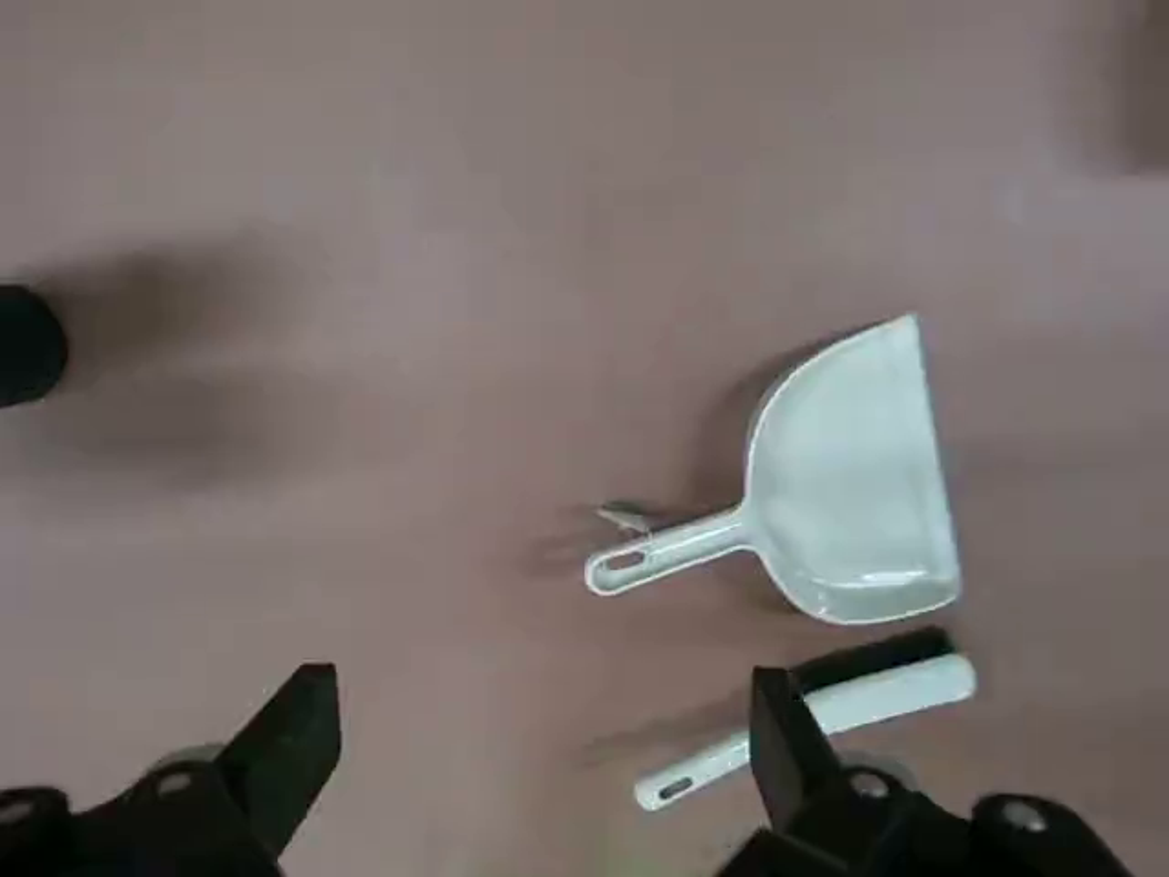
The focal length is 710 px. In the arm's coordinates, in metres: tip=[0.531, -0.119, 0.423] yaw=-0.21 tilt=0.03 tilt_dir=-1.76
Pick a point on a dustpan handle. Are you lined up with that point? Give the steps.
Dustpan handle: at (640, 561)
Where the gripper would land: (585, 429)
Offset right in the picture ~ 0.044 m
Offset up in the picture ~ -0.109 m
Picture right, in the arm's axes = (cos(yaw), sin(yaw)) = (cos(-0.21), sin(-0.21)) = (0.978, -0.208)
Picture up, in the arm's axes = (-sin(yaw), cos(yaw)) = (0.208, 0.978)
Move = offset right * picture right + offset up * picture up = 0.044 * (0.978, -0.208) + (-0.109) * (0.208, 0.978) = (0.020, -0.116) m
New position = tip + move = (0.531, -0.119) + (0.020, -0.116) = (0.551, -0.235) m
Length of the move = sqrt(0.020**2 + (-0.116)**2) = 0.118 m
Lined up (within 0.02 m)? 0.118 >= 0.02, so no
